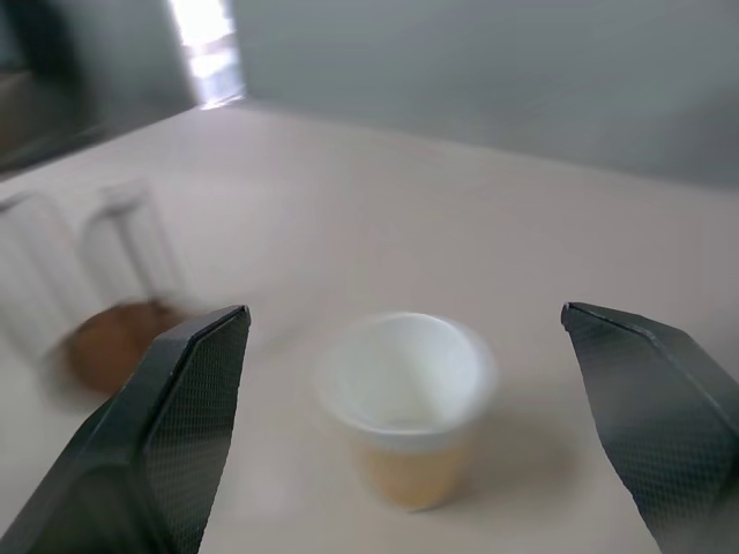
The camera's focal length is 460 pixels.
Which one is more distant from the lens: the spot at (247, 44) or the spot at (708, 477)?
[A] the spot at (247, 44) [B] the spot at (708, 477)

A

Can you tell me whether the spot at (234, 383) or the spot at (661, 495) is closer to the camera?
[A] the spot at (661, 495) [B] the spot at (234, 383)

A

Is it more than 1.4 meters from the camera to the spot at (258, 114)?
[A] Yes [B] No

B

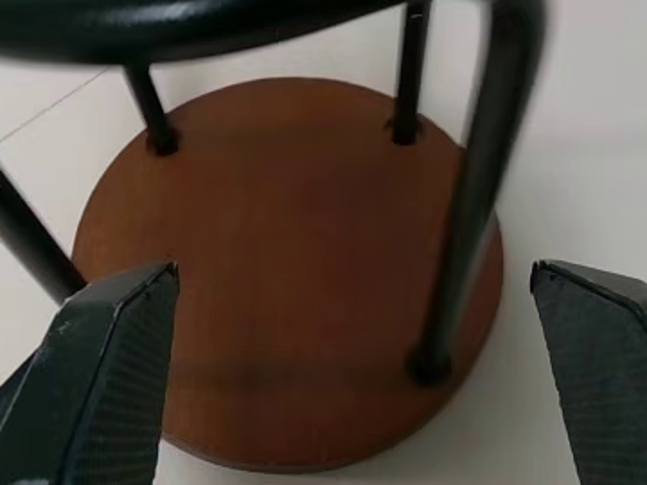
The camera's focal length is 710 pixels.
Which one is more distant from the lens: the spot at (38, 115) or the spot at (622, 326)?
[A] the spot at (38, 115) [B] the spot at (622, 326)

A

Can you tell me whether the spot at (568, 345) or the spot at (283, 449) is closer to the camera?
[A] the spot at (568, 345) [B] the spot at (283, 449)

A

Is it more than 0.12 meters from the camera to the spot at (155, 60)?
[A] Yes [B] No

B

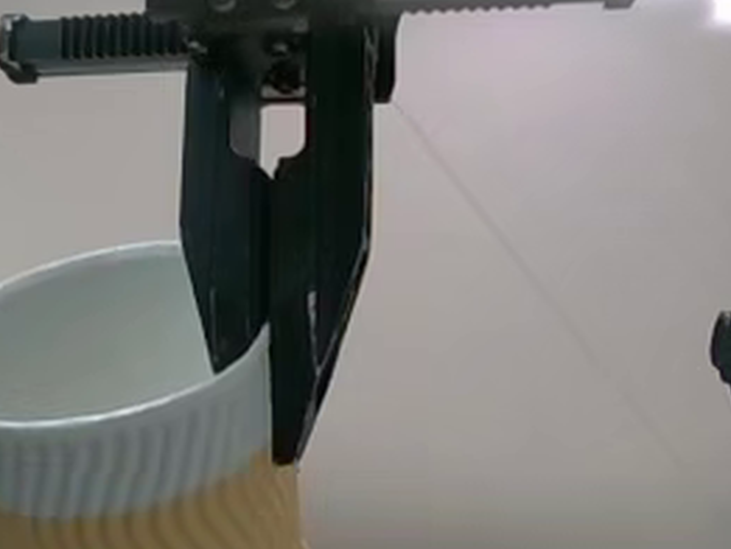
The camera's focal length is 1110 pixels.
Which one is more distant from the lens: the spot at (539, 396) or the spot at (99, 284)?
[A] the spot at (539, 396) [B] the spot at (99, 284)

A

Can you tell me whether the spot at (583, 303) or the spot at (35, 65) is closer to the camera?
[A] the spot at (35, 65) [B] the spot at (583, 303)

A

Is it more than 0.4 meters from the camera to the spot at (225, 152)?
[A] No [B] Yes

A

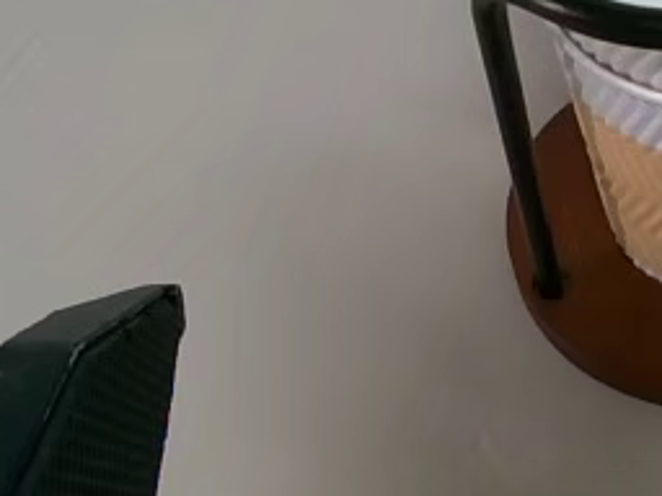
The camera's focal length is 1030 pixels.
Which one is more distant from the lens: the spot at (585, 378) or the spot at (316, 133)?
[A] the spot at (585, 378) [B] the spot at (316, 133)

B

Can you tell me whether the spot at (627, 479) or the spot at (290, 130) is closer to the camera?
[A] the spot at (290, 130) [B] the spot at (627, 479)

B

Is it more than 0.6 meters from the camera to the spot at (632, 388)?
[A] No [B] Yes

A

